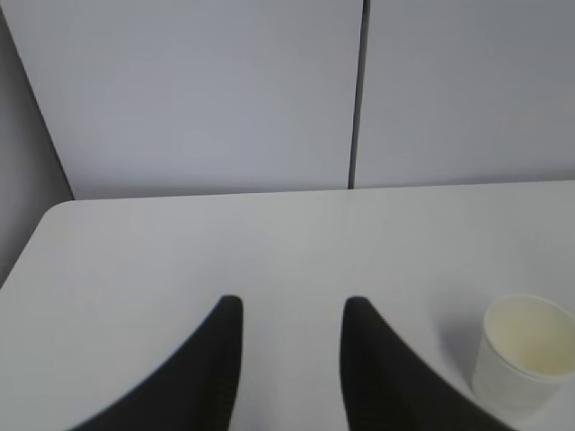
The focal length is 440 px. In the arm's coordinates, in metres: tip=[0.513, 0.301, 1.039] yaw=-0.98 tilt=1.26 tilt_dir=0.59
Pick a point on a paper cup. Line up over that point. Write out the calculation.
Paper cup: pixel (526, 355)
Going straight down, the gripper lands: below the image
Error right in the image ~ 0.186 m
Error up in the image ~ 0.130 m
Image right, in the arm's axes = (cos(yaw), sin(yaw)) = (cos(-0.98), sin(-0.98)) = (0.557, -0.830)
Image up, in the arm's axes = (-sin(yaw), cos(yaw)) = (0.830, 0.557)
Move = error right * image right + error up * image up = 0.186 * (0.557, -0.830) + 0.130 * (0.830, 0.557) = (0.212, -0.082) m
Target = tip + move = (0.513, 0.301) + (0.212, -0.082) = (0.725, 0.219) m
Distance to move = sqrt(0.212**2 + (-0.082)**2) = 0.227 m
Already lined up (within 0.02 m)? 0.227 >= 0.02, so no
